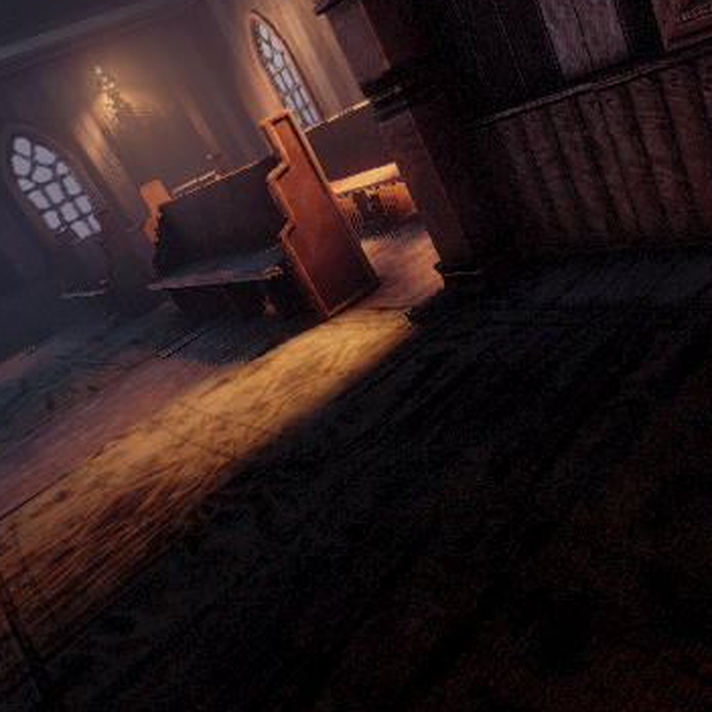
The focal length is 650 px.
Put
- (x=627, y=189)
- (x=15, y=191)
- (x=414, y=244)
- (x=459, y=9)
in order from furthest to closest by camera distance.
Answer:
1. (x=15, y=191)
2. (x=414, y=244)
3. (x=459, y=9)
4. (x=627, y=189)

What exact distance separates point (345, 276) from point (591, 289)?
1993mm

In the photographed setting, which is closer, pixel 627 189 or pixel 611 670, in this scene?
pixel 611 670

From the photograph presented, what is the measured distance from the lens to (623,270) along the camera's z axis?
2.97m

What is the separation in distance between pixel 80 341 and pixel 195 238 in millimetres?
3403

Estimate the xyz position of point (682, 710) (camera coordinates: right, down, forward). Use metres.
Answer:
(0.61, 0.66, 1.13)

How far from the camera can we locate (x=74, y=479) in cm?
410

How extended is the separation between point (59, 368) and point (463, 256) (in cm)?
587

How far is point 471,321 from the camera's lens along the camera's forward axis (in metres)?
3.24

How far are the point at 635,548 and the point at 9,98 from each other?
12580 millimetres

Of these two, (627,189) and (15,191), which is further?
(15,191)

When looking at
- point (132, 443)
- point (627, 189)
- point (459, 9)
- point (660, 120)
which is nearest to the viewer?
point (660, 120)

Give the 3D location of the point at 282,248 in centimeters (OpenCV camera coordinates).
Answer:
(-44, -70, 432)

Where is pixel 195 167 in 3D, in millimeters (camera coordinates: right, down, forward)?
(-2947, -3605, 12990)

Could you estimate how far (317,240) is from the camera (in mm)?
4442

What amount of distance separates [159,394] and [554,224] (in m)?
3.12

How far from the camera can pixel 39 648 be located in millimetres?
2571

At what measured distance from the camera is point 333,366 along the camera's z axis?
3.63 meters

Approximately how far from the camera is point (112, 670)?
2.20m

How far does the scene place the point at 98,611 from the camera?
2.58 metres

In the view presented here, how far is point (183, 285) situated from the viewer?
5.82m

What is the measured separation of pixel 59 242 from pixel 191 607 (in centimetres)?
999

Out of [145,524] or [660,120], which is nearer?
[660,120]
